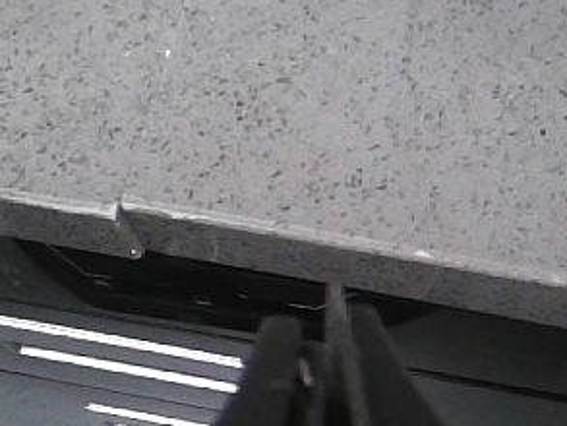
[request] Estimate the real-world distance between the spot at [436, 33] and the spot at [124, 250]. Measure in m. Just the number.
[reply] 0.127
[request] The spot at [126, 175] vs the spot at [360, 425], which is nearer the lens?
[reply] spot at [360, 425]
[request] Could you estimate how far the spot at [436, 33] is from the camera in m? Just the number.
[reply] 0.316
